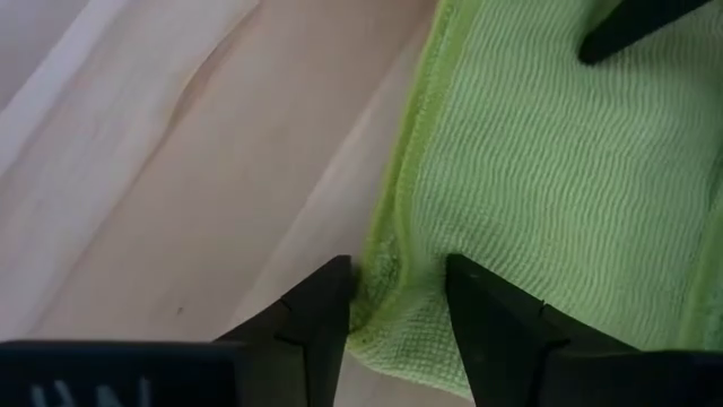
What's the vertical misalignment between the gripper heading and the hem at (x=398, y=300), seen in the wrist cam? No need to be exact. Tell me briefly. 4 millimetres down.
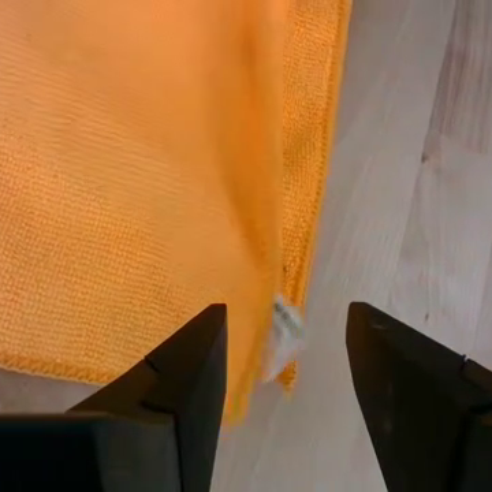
What's the vertical misalignment between the gripper heading and the small white tag at (x=279, y=328), seen in the wrist cam? No need to be exact. Tell me briefly. 28 millimetres down.
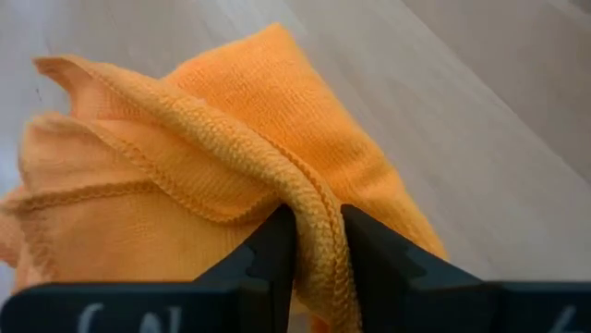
What's the vertical misalignment between the gripper heading and the orange towel at (x=313, y=198), seen in the wrist cam? No need to be exact. Tell me briefly. 14 millimetres up.
